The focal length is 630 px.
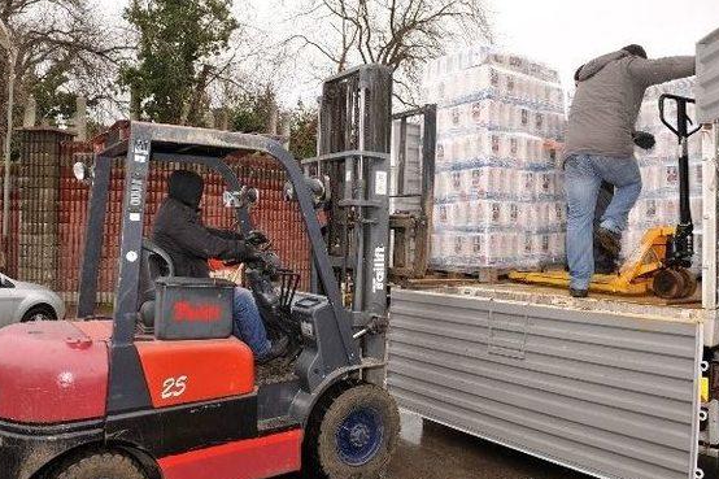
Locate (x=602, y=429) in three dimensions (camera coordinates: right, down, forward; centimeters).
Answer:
(153, 119, 403)

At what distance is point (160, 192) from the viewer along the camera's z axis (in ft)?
38.2

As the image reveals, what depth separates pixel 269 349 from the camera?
170 inches

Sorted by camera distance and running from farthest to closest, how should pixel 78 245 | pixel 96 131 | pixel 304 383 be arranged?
pixel 96 131, pixel 78 245, pixel 304 383

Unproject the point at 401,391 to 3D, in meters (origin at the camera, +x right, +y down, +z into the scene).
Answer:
(0.37, 1.32, 5.53)

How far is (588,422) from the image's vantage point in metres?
4.10

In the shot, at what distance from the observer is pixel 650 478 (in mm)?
3808

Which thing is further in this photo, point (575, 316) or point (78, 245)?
point (78, 245)

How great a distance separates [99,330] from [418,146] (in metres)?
3.79

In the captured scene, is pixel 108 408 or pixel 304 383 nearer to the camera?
pixel 108 408

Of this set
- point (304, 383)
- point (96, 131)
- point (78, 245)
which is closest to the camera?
point (304, 383)

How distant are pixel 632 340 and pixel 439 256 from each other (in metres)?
2.52

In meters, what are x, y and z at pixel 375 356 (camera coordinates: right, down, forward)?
(0.12, 0.90, 4.89)

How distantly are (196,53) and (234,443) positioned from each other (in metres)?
17.6

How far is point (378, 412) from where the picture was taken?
14.6ft

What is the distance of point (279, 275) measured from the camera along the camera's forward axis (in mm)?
4573

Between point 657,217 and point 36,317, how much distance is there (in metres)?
7.65

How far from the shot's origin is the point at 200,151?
15.1ft

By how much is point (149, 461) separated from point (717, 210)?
3593mm

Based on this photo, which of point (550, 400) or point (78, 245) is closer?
point (550, 400)

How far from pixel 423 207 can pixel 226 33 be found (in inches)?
628

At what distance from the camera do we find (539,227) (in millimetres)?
6181

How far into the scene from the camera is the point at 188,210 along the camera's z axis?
13.0ft
